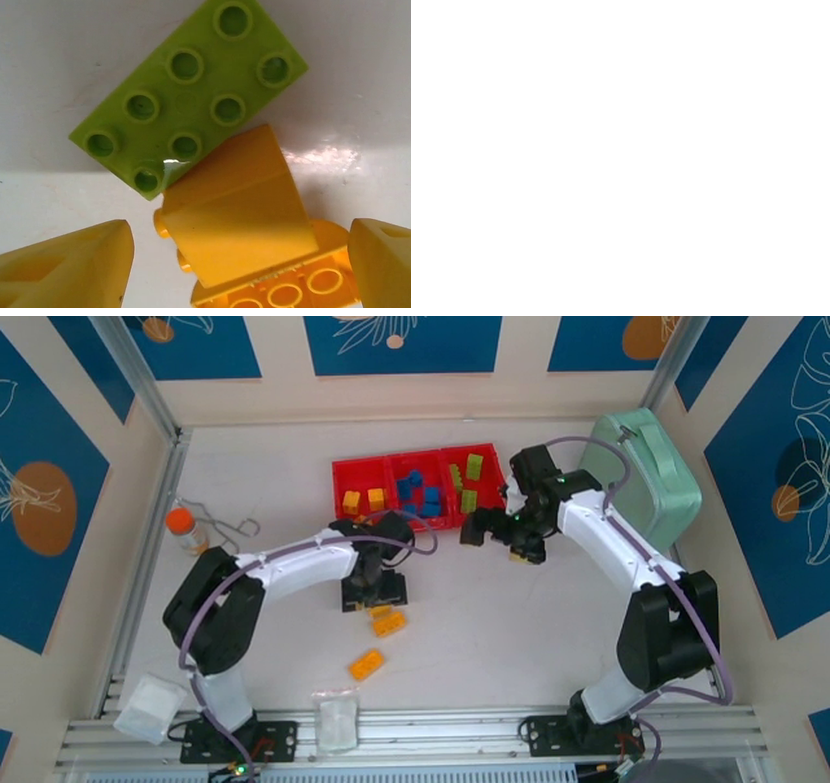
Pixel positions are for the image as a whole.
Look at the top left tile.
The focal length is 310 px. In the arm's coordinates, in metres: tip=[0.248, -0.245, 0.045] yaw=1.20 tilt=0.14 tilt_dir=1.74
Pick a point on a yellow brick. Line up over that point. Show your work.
Yellow brick: pixel (235, 227)
Going straight down, the gripper lands at: (240, 235)
Offset right in the picture ≈ -0.003 m
Offset up in the picture ≈ 0.007 m
Picture right, in the arm's axes = (cos(yaw), sin(yaw)) = (cos(1.20), sin(1.20)) = (0.362, 0.932)
Picture up, in the arm's axes = (-sin(yaw), cos(yaw)) = (-0.932, 0.362)
Move = offset right · picture right + offset up · picture up = -0.003 · (0.362, 0.932) + 0.007 · (-0.932, 0.362) = (-0.008, 0.000) m
Goal = tip + move = (0.248, -0.245) + (-0.008, 0.000) = (0.240, -0.245) m
Distance to move = √((-0.008)² + 0.000²) = 0.008 m
Lined up before moving (within 0.02 m)? 0.008 < 0.02, so yes
